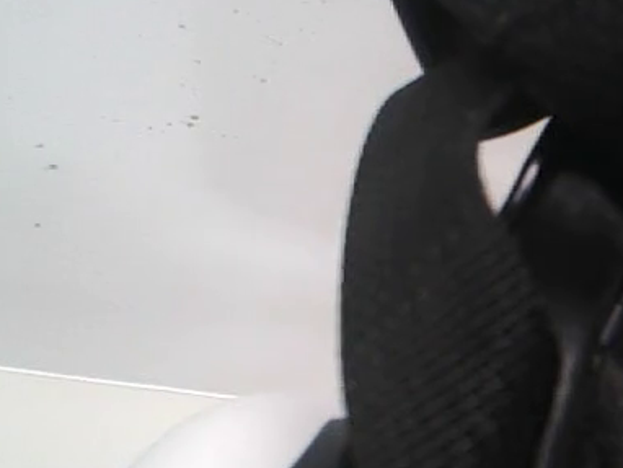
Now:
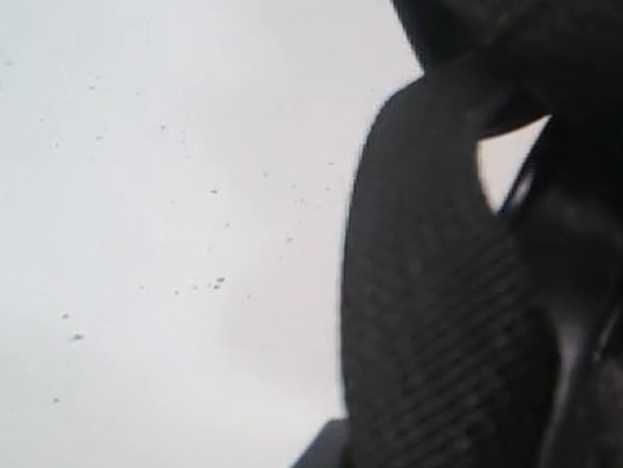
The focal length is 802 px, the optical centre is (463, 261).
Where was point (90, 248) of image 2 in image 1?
[53, 89]
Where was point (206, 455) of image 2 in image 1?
[187, 295]
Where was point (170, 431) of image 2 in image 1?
[150, 271]
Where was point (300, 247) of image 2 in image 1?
[270, 97]
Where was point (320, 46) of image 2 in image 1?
out of view
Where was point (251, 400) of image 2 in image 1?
[229, 246]
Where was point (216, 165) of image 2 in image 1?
[176, 8]
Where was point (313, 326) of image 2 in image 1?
[287, 178]
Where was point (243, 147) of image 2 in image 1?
out of view
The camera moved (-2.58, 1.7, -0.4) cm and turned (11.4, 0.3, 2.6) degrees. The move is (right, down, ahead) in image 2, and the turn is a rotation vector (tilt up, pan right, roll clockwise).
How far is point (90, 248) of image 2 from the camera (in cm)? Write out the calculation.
Same point in image 1: (53, 89)
Lens distortion: small
Without the rotation = (53, 89) rotated by (-11.4, -0.3, -2.6) degrees = (52, 269)
Parallax in x = 52 - 90 = -38 px
Pixels from centre = 52 - 463 = -411 px
Depth = (focal length * move right - pixels from centre * move ahead) / parallax = (802 * (-2.58) - (-411) * (-0.4)) / (-38) = (-2069.16 - 164.4) / (-38) = -2233.56 / (-38) = 58.8 cm
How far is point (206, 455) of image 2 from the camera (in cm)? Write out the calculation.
Same point in image 1: (187, 295)
Lens distortion: small
Without the rotation = (187, 295) rotated by (-11.4, -0.3, -2.6) degrees = (179, 472)
Parallax in x = 179 - 206 = -27 px
Pixels from centre = 179 - 463 = -284 px
Depth = (focal length * move right - pixels from centre * move ahead) / parallax = (802 * (-2.58) - (-284) * (-0.4)) / (-27) = (-2069.16 - 113.6) / (-27) = -2182.76 / (-27) = 80.8 cm
